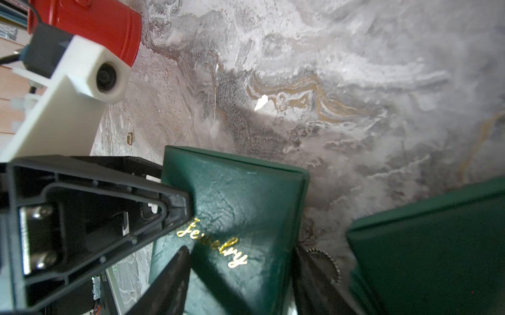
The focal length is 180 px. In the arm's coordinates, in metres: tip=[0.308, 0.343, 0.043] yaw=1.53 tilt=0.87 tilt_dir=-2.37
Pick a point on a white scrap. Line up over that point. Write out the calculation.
White scrap: at (261, 104)
Spot straight below the gripper: (243, 255)
Error right in the picture ≈ -0.008 m (measured parallel to the ground, though from here the point appears right of the landing spot)
Error up in the picture ≈ 0.088 m
Picture right, in the arm's axes = (cos(yaw), sin(yaw)) = (cos(1.53), sin(1.53)) = (0.041, 0.999)
Picture up, in the arm's axes = (-sin(yaw), cos(yaw)) = (-0.999, 0.041)
Move = error right · picture right + error up · picture up = -0.008 · (0.041, 0.999) + 0.088 · (-0.999, 0.041) = (-0.088, -0.004) m
New position = tip + move = (0.308, 0.343) + (-0.088, -0.004) = (0.220, 0.339) m
Distance to move = √((-0.088)² + (-0.004)²) = 0.088 m
Lined up before the move (within 0.02 m)? 0.088 ≥ 0.02, so no
